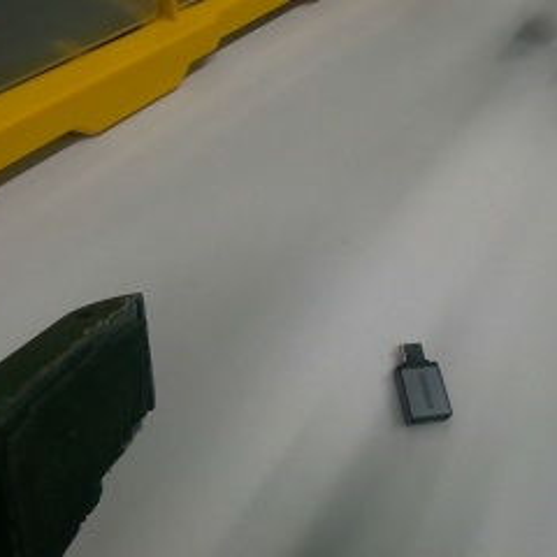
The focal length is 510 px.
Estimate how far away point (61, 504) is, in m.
0.06
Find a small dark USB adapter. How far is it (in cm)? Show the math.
Position in the image: (423, 398)
Opposite edges: (411, 345), (429, 422)
Apparent size = √((429 - 411)² + (422 - 345)²) = 79 px
Physical size ≈ 2.6 cm
Depth = focal length × physical size / apparent size = 510 × 2.6 / 79 = 16.8 cm
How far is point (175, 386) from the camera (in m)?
0.16
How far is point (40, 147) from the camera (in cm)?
20.4
